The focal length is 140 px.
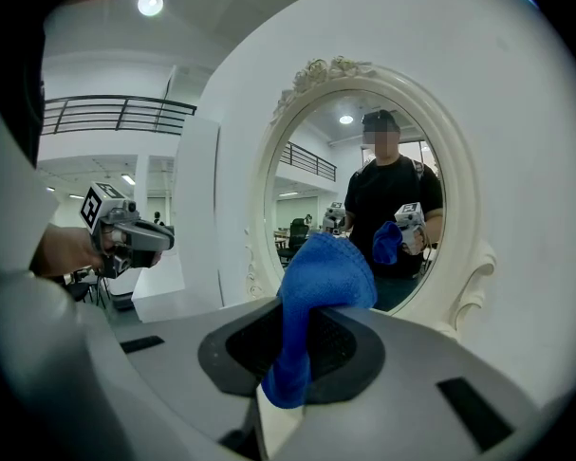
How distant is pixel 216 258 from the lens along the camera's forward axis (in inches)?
38.12

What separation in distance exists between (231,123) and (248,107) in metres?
0.226

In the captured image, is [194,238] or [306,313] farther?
[194,238]

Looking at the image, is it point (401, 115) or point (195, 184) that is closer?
point (401, 115)

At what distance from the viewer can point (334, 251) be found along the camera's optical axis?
10.4 centimetres

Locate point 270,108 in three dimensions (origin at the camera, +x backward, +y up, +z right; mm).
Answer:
(-427, 443, -66)

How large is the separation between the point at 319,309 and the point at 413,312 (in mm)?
232

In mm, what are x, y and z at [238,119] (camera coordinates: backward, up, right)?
(-649, 603, -274)

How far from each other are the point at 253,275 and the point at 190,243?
1.973ft

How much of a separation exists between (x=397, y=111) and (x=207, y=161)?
41.51 inches

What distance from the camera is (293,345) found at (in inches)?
3.63

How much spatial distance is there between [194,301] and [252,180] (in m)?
0.937

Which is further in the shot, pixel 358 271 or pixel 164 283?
pixel 164 283

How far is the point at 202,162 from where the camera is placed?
84.3cm

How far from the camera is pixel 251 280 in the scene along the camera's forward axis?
53.2cm

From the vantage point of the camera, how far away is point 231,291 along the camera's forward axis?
84.0 cm

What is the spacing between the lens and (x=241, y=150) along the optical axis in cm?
61.9

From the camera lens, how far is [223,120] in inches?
33.21

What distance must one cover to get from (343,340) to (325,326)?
1.5 centimetres

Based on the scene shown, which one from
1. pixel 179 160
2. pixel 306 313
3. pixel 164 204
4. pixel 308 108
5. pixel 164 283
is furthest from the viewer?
pixel 164 204

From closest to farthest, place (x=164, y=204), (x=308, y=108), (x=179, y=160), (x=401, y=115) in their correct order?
(x=401, y=115), (x=308, y=108), (x=179, y=160), (x=164, y=204)

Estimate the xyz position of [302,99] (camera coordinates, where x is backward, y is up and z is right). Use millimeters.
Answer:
(-292, 340, 34)

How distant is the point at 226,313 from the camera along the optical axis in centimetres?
7.2
